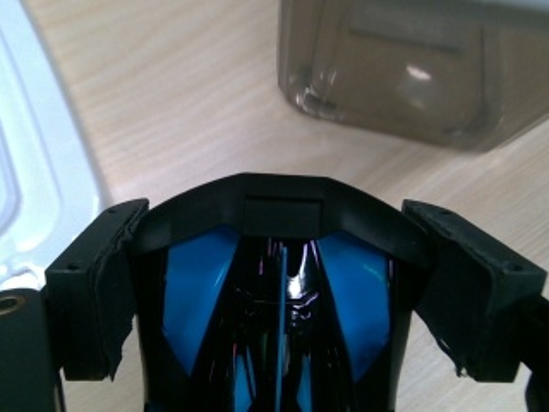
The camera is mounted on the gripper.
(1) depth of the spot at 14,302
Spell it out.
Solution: six centimetres
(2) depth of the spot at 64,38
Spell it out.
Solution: twenty-one centimetres
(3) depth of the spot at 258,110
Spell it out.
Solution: twenty centimetres
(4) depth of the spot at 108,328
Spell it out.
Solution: seven centimetres
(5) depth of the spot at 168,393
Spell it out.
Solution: eight centimetres
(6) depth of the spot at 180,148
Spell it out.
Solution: nineteen centimetres
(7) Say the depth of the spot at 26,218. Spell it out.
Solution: sixteen centimetres
